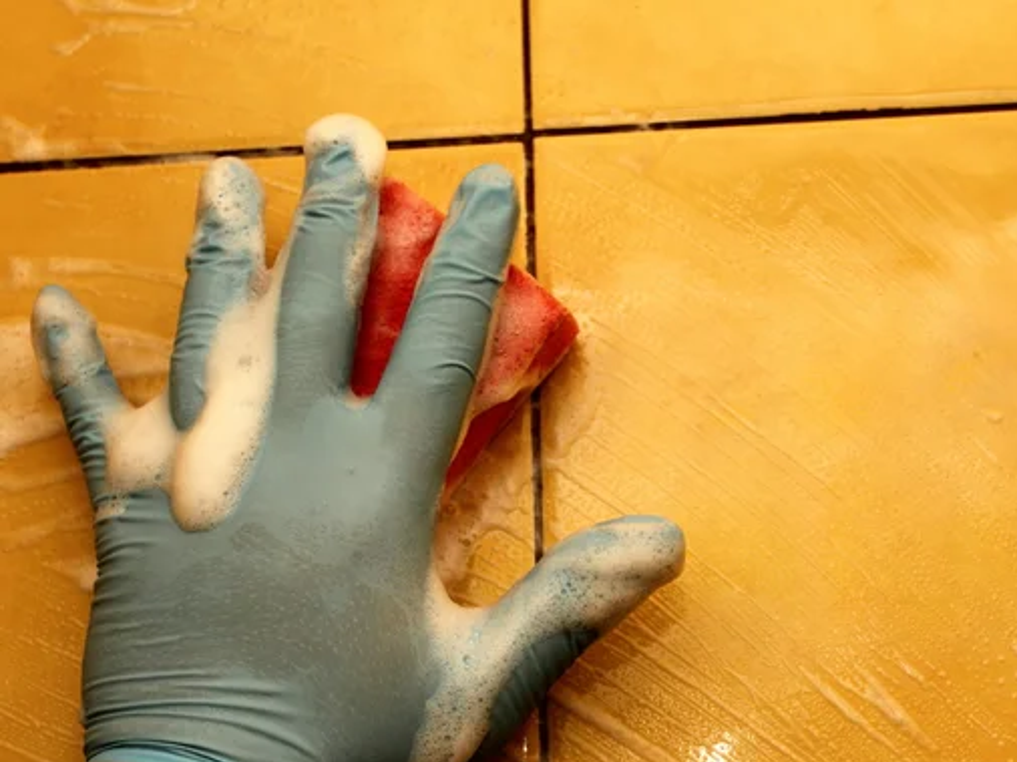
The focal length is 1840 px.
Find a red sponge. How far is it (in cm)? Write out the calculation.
Location: (505, 352)
Edge pixels: (380, 204), (521, 405)
Size in pixels = sqrt((521 - 380)^2 + (405 - 204)^2) = 246 px
Physical size: about 6.6 cm
Depth = focal length * physical size / size in pixels = 1840 * 6.6 / 246 = 49.4 cm
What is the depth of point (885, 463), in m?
0.512
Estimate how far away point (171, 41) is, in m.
0.536
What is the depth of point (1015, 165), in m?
0.526
